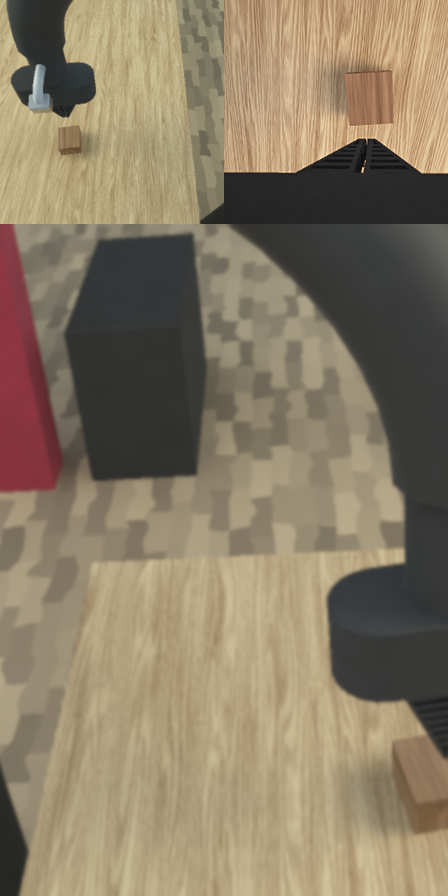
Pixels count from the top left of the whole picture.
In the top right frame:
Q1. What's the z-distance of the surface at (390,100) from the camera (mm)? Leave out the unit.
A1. 174

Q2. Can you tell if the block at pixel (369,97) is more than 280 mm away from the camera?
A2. No

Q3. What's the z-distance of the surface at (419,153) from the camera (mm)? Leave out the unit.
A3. 217

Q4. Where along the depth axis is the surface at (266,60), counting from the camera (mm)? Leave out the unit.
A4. 227

